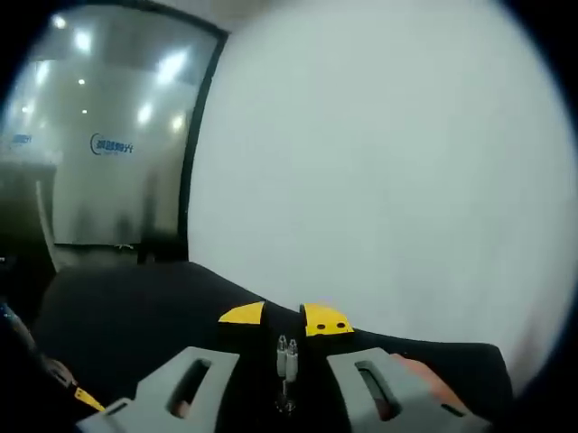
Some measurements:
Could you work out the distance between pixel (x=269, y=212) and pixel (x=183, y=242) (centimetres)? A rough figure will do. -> 61 centimetres
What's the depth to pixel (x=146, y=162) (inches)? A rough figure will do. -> 28 inches
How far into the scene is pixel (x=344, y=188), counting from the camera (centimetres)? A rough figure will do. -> 40 centimetres
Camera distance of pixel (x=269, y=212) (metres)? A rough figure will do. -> 0.54 metres
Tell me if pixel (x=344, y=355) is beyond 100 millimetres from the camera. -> Nope
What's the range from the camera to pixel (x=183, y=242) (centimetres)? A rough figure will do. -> 88 centimetres
